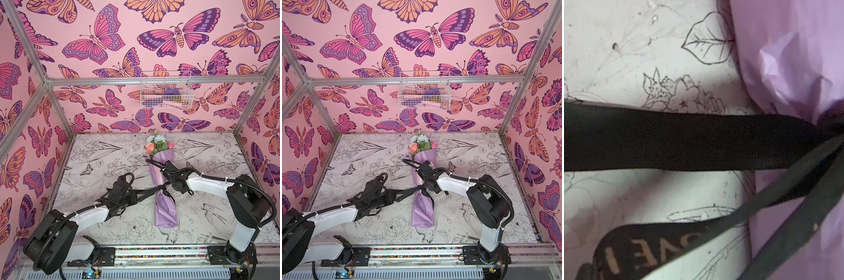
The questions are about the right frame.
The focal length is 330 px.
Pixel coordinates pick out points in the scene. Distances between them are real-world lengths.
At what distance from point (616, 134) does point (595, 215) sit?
31mm

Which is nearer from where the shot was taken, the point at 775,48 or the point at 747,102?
the point at 775,48

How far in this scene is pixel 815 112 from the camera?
0.548ft

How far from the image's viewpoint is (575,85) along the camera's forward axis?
11.8cm

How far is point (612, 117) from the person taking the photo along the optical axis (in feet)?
0.43

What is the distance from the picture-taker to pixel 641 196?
146 mm

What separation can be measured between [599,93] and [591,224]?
4.9cm

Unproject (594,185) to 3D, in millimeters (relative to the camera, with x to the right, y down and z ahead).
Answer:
(-43, 17, 127)

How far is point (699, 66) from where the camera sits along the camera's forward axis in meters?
0.17

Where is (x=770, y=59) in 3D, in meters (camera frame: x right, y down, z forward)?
(0.027, -0.034, 0.159)

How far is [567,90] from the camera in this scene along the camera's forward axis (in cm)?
11.6

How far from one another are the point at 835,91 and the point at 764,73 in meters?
0.03

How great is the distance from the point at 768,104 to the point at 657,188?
6.8 cm

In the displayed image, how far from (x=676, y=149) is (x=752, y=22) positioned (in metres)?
0.07

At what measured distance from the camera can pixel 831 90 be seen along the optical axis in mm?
159

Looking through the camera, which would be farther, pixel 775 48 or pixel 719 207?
pixel 719 207

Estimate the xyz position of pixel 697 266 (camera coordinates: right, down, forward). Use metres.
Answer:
(-0.006, 0.056, 0.173)

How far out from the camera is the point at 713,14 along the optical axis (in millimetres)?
180

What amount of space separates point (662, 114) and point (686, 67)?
29 mm

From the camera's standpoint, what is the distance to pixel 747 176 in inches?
7.97
